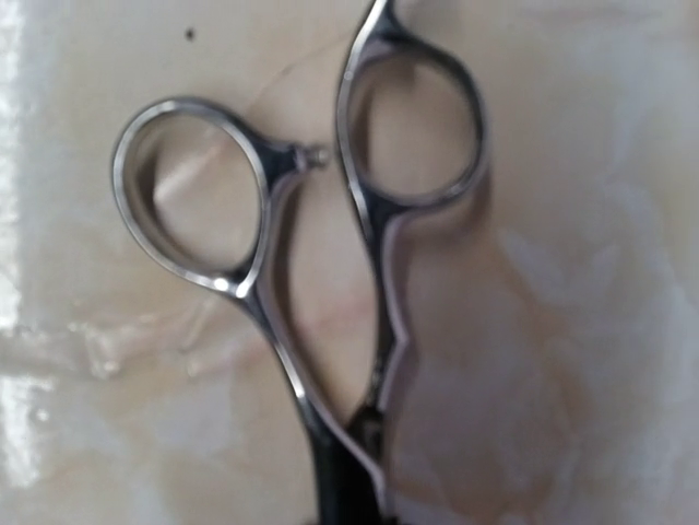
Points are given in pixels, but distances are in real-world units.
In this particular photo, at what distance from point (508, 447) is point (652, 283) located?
0.133ft

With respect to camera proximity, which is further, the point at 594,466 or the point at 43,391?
the point at 594,466

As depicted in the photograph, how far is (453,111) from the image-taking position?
86 millimetres

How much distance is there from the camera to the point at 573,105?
0.089 metres

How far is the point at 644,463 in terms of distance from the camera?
0.100 metres

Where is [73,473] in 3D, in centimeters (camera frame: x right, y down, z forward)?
(-4.3, 3.3, 8.0)

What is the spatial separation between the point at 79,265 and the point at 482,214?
0.063 metres

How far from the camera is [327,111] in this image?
8.2 centimetres

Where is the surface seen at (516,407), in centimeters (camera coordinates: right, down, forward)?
(3.0, 2.5, 9.3)

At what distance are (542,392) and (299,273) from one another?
0.156ft

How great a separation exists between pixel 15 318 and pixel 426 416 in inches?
2.62

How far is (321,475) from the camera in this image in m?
0.086

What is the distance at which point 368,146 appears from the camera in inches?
3.27

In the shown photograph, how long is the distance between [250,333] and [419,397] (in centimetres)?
3.0

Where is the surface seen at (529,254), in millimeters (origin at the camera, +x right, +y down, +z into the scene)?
(31, -1, 90)

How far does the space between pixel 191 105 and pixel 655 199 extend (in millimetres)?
82

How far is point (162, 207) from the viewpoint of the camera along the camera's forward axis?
8.1 centimetres

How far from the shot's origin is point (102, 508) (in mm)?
81

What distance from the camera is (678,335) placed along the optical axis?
9.9 centimetres
